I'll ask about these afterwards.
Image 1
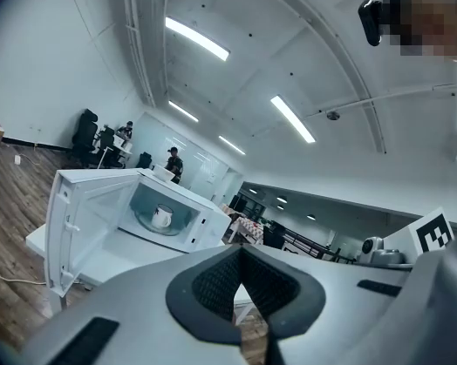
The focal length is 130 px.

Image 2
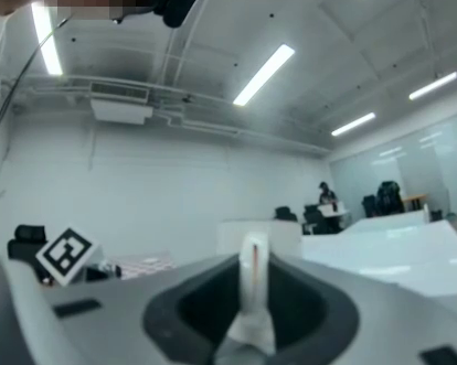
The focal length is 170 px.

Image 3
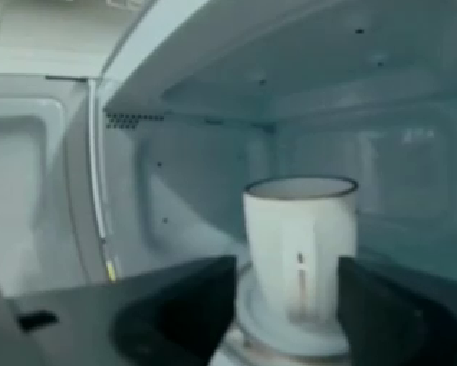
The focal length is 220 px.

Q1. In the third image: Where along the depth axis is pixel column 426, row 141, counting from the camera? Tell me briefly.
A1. Looks like 0.6 ft.

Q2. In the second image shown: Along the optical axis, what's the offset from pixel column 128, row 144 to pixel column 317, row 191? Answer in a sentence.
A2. The gap is 5.9 ft.

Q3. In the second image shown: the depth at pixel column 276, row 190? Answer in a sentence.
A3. It's roughly 13.4 ft from the lens.

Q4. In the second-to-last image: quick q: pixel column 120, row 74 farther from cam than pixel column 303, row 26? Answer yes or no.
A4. Yes.

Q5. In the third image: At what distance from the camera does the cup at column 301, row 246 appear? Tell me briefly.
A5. Roughly 0.4 ft.

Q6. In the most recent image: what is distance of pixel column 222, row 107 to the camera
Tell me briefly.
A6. 0.8 ft.

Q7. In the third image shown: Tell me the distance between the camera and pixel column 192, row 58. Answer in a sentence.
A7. I'd say 0.3 ft.

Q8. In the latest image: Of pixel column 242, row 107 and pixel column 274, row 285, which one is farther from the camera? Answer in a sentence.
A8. It would be pixel column 242, row 107.

